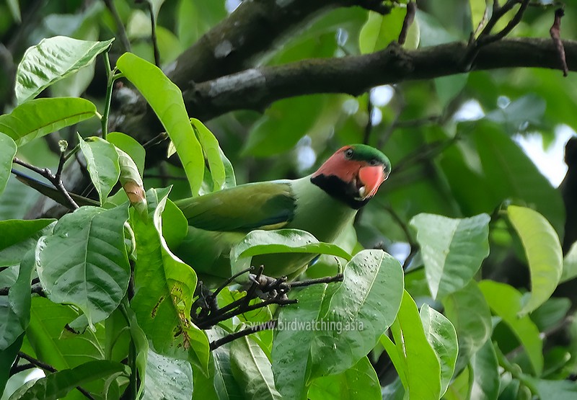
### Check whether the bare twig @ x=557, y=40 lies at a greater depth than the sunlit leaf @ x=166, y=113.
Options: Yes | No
Yes

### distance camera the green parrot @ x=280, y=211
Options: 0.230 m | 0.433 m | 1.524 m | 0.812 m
0.812 m

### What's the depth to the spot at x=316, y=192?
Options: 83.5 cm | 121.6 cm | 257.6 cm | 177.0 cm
83.5 cm

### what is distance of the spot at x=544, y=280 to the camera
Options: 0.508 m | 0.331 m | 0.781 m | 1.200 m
0.781 m

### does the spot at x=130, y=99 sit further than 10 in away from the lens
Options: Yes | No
Yes

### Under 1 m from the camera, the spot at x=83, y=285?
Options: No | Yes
Yes

